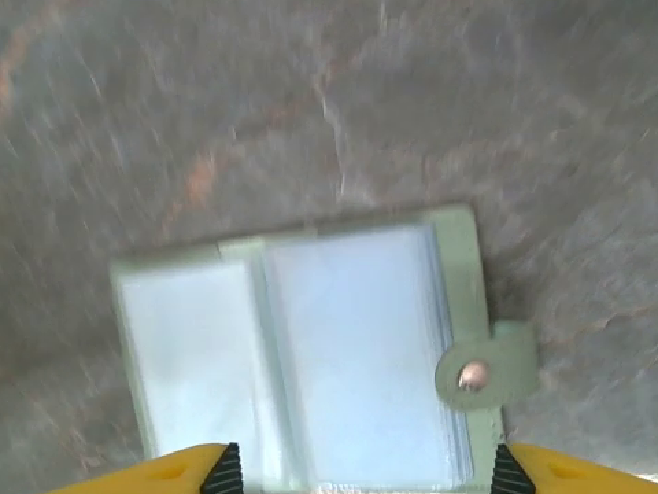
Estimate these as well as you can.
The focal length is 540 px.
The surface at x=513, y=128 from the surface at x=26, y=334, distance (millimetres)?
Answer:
243
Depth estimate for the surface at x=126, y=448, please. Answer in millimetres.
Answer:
252
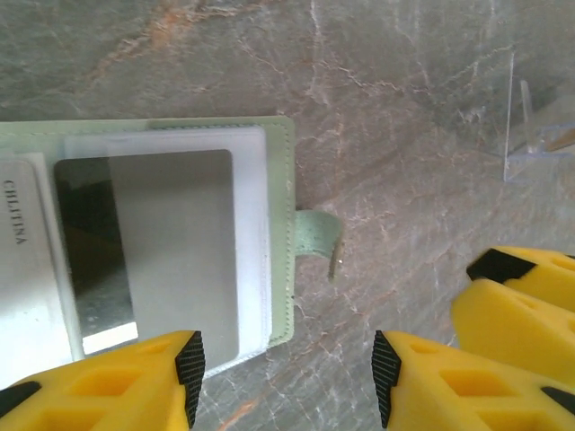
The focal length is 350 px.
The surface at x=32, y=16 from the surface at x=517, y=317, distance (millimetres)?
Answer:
151
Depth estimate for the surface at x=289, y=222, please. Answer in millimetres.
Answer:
154
